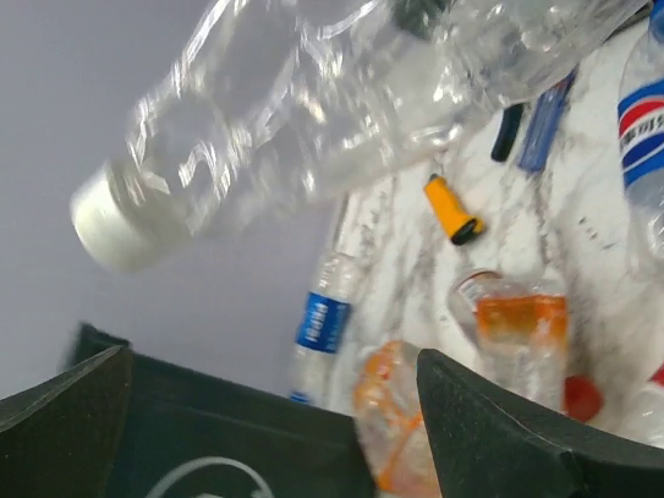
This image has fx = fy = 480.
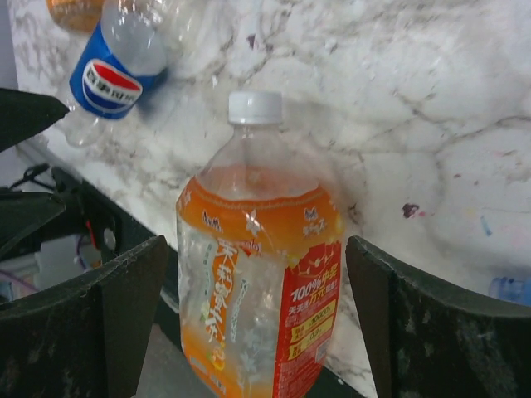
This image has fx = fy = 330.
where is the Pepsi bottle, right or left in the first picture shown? Right.
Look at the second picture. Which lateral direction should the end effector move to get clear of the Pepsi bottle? Right.
